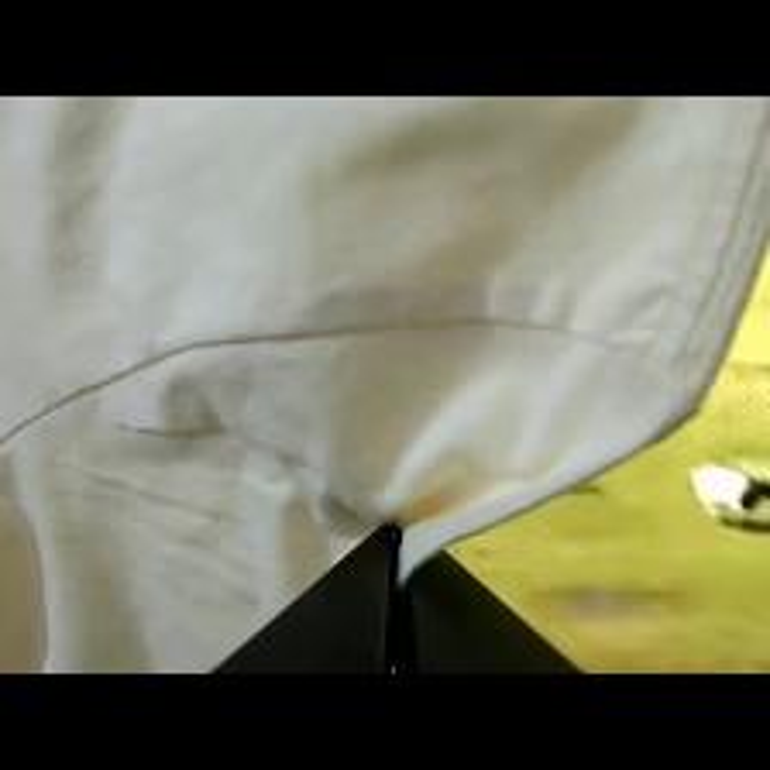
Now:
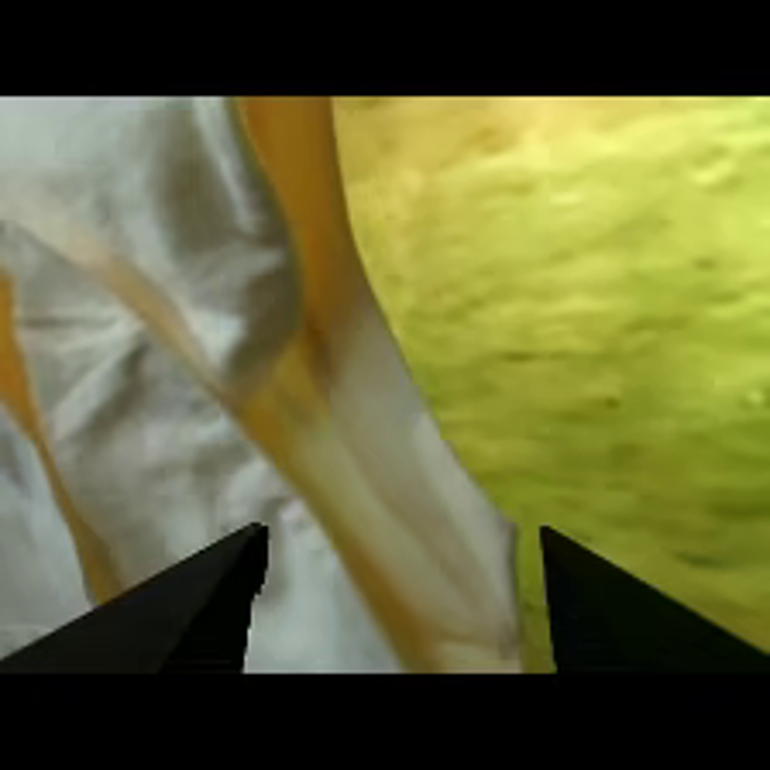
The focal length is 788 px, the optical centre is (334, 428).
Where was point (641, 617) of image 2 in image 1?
on the gripper
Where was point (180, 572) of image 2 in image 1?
on the gripper
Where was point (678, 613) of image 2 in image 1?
on the gripper
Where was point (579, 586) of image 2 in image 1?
on the gripper
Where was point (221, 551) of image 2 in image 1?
on the gripper
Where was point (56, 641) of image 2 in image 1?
on the gripper
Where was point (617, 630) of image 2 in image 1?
on the gripper
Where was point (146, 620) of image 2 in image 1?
on the gripper
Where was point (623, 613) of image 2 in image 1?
on the gripper
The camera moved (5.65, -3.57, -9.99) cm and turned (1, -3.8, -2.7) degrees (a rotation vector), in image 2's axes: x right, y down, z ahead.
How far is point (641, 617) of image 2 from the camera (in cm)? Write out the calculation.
Match in image 1: it moves with the camera, so can't triangulate
Depth by eye ≈ 12.0 cm
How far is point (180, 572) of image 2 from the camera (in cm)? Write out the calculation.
Match in image 1: it moves with the camera, so can't triangulate
Depth by eye ≈ 13.8 cm
